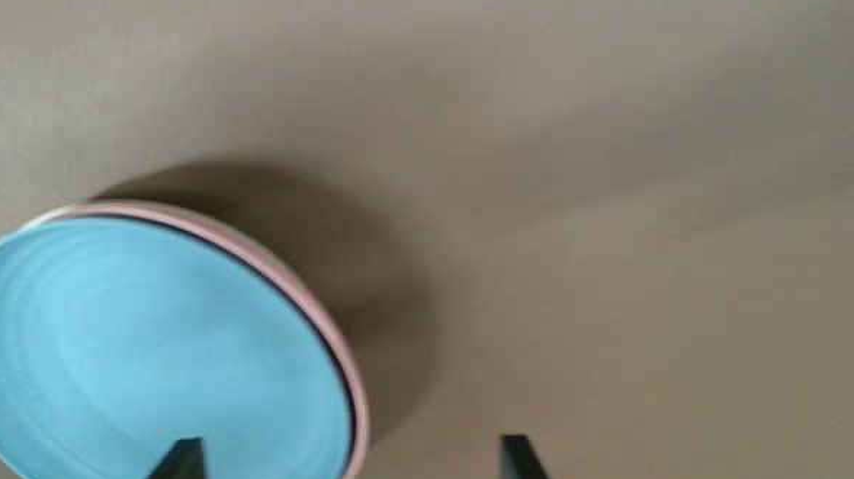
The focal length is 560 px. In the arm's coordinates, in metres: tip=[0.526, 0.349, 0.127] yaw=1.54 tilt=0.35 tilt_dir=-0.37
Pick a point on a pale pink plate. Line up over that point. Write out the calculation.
Pale pink plate: at (359, 417)
Where the gripper would land: (399, 251)
Offset right in the picture ≈ -0.012 m
Offset up in the picture ≈ -0.055 m
Picture right, in the arm's axes = (cos(yaw), sin(yaw)) = (cos(1.54), sin(1.54)) = (0.031, 1.000)
Picture up, in the arm's axes = (-sin(yaw), cos(yaw)) = (-1.000, 0.031)
Move = offset right * picture right + offset up * picture up = -0.012 * (0.031, 1.000) + (-0.055) * (-1.000, 0.031) = (0.055, -0.014) m
Goal = tip + move = (0.526, 0.349) + (0.055, -0.014) = (0.581, 0.335) m
Distance to move = sqrt(0.055^2 + (-0.014)^2) = 0.057 m
Lined up to begin with (within 0.02 m)? 0.057 >= 0.02, so no
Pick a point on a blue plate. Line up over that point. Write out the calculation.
Blue plate: at (144, 373)
Where the gripper would land: (399, 251)
Offset right in the picture ≈ -0.136 m
Offset up in the picture ≈ -0.067 m
Picture right, in the arm's axes = (cos(yaw), sin(yaw)) = (cos(1.54), sin(1.54)) = (0.031, 1.000)
Picture up, in the arm's axes = (-sin(yaw), cos(yaw)) = (-1.000, 0.031)
Move = offset right * picture right + offset up * picture up = -0.136 * (0.031, 1.000) + (-0.067) * (-1.000, 0.031) = (0.063, -0.138) m
Goal = tip + move = (0.526, 0.349) + (0.063, -0.138) = (0.589, 0.211) m
Distance to move = sqrt(0.063^2 + (-0.138)^2) = 0.152 m
Lined up to begin with (within 0.02 m)? 0.152 >= 0.02, so no
